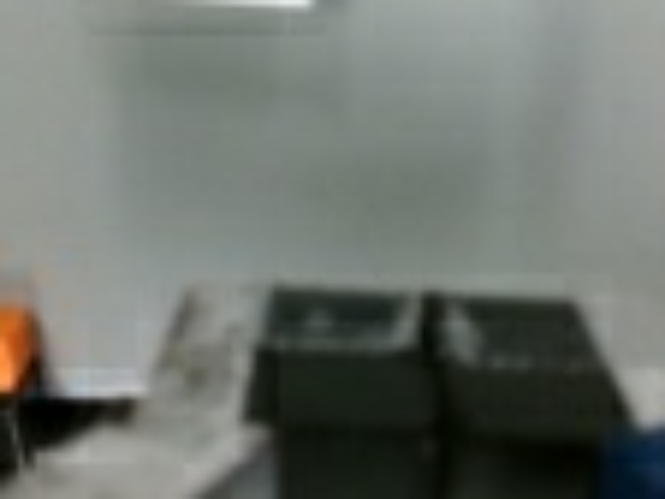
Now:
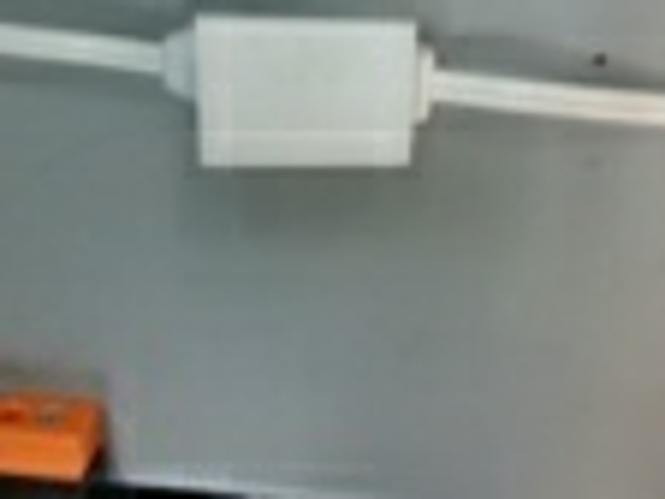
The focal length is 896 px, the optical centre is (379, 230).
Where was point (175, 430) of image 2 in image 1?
[113, 330]
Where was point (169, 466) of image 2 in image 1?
[111, 370]
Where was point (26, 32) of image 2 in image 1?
out of view
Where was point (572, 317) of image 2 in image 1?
[531, 172]
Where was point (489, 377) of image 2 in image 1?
[446, 245]
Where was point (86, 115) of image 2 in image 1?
out of view
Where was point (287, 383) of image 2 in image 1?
[230, 268]
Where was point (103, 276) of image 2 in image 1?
[15, 160]
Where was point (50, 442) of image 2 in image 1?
out of view
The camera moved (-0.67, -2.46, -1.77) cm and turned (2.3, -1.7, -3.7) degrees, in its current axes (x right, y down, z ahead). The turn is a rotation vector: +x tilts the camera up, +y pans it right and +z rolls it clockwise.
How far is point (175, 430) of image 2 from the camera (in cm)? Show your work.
Match in image 1: (113, 330)
Lens distortion: small
With the camera's turn undone = (113, 330) rotated by (-2.3, 1.7, 3.7) degrees = (133, 349)
Shift in y = 349 − 430 = -81 px
Pixels from centre = 349 − 230 = 119 px
Depth = (focal length × move down − pixels from centre × move ahead) ÷ shift = (896 × (-2.46) − 119 × (-1.77)) ÷ (-81) = (-2204.16 − (-210.63)) ÷ (-81) = -1993.53 ÷ (-81) = 24.6 cm
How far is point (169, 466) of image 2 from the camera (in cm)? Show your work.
Match in image 1: (111, 370)
Lens distortion: small
With the camera's turn undone = (111, 370) rotated by (-2.3, 1.7, 3.7) degrees = (128, 389)
Shift in y = 389 − 466 = -77 px
Pixels from centre = 389 − 230 = 159 px
Depth = (focal length × move down − pixels from centre × move ahead) ÷ shift = (896 × (-2.46) − 159 × (-1.77)) ÷ (-77) = (-2204.16 − (-281.43)) ÷ (-77) = -1922.73 ÷ (-77) = 25.0 cm
